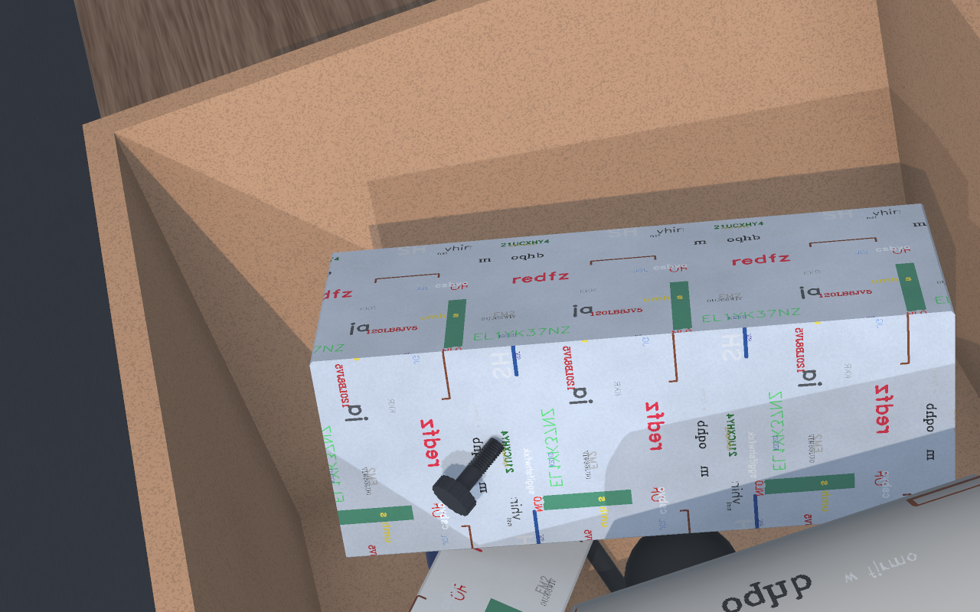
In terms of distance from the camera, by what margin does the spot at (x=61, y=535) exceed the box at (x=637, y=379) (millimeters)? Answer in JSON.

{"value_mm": 1355}

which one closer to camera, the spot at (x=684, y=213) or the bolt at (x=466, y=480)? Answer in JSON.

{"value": "bolt at (x=466, y=480)"}

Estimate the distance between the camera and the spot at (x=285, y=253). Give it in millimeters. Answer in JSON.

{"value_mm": 796}

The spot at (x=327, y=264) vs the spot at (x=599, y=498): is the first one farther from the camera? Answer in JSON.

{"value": true}

